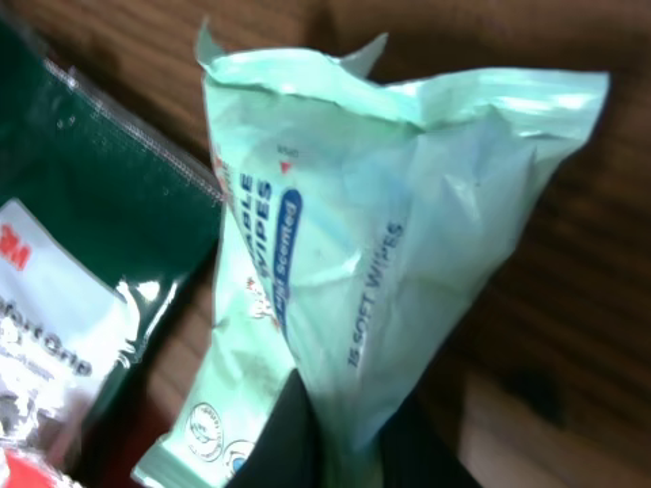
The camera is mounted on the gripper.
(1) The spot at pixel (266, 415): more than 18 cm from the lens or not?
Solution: No.
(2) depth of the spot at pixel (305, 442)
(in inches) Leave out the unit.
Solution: 2.5
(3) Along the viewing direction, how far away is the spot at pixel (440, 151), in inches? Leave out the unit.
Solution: 3.1
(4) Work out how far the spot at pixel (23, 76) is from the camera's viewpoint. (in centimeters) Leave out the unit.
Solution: 13.9
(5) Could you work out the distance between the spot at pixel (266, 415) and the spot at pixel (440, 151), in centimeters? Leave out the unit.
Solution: 6.9
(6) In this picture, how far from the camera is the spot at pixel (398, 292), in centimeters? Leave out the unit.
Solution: 7.4
